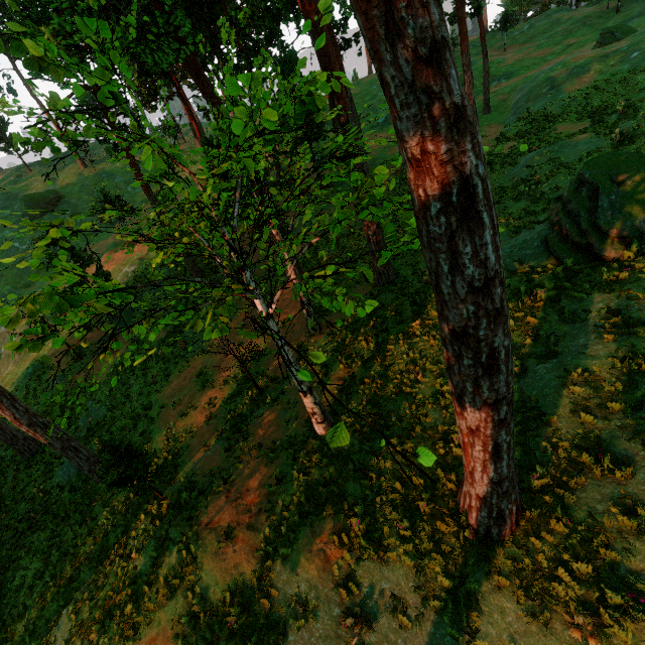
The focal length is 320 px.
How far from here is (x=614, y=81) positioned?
25156 millimetres

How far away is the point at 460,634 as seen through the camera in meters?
6.35

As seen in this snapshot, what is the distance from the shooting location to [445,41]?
8.45 feet

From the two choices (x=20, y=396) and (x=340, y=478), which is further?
(x=20, y=396)

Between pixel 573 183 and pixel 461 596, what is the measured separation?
1295 cm

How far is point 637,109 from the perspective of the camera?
19.0m

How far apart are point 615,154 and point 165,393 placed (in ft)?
73.9

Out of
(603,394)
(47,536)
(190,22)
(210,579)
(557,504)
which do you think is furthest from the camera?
(190,22)

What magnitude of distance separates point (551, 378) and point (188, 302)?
25.5 meters

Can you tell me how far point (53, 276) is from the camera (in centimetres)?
402

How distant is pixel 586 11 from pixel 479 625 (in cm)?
6882

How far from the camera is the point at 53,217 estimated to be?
175 feet

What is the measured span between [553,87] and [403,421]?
3497 centimetres

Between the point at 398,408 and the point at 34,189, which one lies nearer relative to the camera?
the point at 398,408

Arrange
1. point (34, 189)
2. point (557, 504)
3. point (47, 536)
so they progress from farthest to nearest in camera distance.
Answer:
point (34, 189) > point (47, 536) > point (557, 504)

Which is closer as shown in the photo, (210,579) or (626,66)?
(210,579)

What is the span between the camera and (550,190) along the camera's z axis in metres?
16.7

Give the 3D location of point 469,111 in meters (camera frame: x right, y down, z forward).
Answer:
(1.29, -1.85, 2.83)

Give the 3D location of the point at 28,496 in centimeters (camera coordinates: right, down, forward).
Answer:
(-1779, 1053, 1953)

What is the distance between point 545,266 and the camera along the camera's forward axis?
38.3 feet

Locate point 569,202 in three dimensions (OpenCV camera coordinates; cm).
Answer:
(862, -420, 1124)

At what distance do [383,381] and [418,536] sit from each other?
514 cm

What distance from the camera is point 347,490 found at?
9.30m
